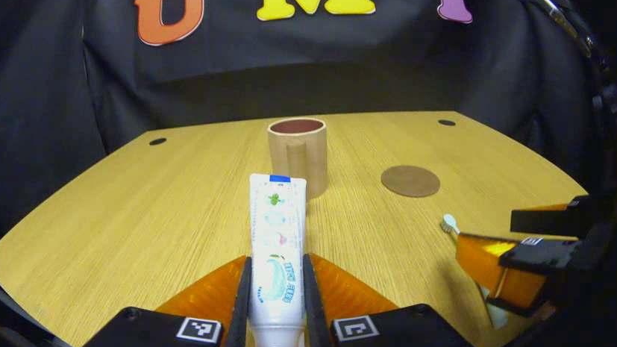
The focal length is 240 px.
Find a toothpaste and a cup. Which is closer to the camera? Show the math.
Toothpaste: pixel (276, 246), depth ≈ 13.3 cm
Cup: pixel (298, 147), depth ≈ 24.1 cm
Compare the depths: 13.3 < 24.1
Closer to the camera: toothpaste
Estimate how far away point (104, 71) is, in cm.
60.5
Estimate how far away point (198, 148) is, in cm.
49.4
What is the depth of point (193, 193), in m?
0.32
